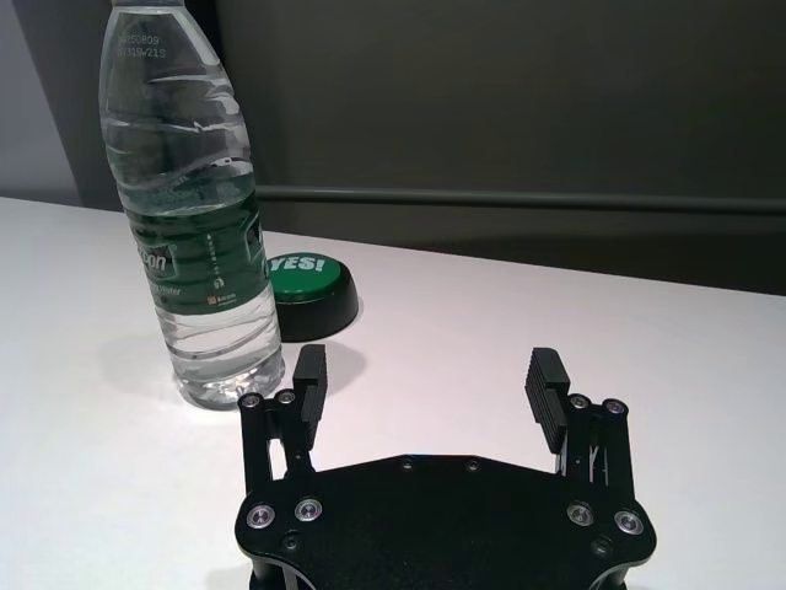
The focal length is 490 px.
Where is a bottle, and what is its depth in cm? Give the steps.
Position in the image: (173, 128)
Opposite edges: (127, 215), (254, 183)
Span in pixels = √((254 - 127)² + (215 - 183)²) = 131 px
Real span ≈ 5.7 cm
Distance = focal length · real span / span in pixels = 490 · 5.7 / 131 = 21.3 cm
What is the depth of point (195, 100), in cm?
20.0
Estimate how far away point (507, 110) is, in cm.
80.0
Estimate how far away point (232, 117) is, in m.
0.211
